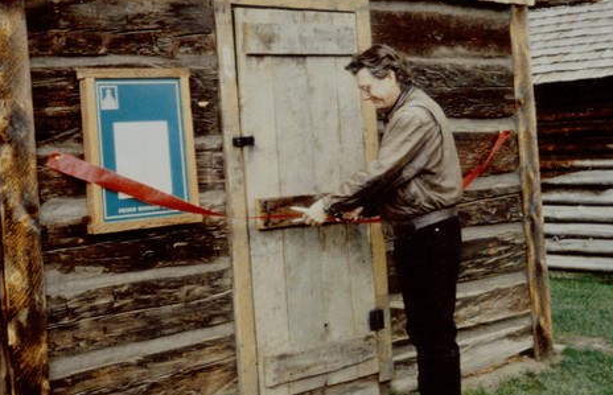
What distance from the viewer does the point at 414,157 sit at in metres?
4.19

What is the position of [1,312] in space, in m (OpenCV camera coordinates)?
(-1.44, 0.54, 3.84)

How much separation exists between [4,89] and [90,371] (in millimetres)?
1450

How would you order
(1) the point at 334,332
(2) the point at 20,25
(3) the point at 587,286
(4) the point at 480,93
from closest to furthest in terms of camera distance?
1. (2) the point at 20,25
2. (1) the point at 334,332
3. (4) the point at 480,93
4. (3) the point at 587,286

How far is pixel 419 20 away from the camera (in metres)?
5.43

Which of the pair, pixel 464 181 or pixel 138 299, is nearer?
pixel 138 299

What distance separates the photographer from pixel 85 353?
4069 millimetres

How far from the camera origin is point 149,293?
4.28 metres

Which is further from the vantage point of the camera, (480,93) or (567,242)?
(567,242)

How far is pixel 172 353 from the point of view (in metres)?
4.35

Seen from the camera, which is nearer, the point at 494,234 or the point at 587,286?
the point at 494,234

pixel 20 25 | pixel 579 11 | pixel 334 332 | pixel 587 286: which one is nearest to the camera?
pixel 20 25

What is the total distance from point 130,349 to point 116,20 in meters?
1.69

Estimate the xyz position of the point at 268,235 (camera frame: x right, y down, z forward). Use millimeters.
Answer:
(-215, 218, 4635)

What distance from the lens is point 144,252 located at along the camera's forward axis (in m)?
4.24

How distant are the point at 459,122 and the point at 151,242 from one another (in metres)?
2.53

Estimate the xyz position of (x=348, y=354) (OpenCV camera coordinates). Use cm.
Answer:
(25, 95, 496)

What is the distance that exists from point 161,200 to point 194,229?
1.09ft

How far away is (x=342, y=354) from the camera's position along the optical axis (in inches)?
194

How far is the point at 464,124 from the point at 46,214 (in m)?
3.08

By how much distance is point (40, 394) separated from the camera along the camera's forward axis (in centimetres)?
387

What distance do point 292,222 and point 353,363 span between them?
1012 millimetres

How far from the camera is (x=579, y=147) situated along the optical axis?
10.7 metres
